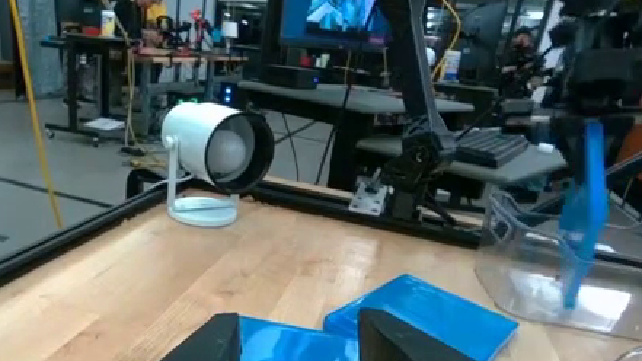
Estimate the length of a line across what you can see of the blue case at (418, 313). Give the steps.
True size: about 16.4 cm
Edge pixels: (355, 301), (513, 332)
Size in the image = sqrt((513 - 355)^2 + (332 - 301)^2) = 161 px
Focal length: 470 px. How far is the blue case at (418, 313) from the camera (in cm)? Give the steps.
Depth = focal length * true size / size in the image = 470 * 16.4 / 161 = 47.9 cm
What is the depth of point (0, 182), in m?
3.17
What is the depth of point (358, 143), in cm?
113.8
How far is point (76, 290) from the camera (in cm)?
48.7
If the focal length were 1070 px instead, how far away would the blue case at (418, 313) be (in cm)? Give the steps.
Depth = focal length * true size / size in the image = 1070 * 16.4 / 161 = 109.0 cm
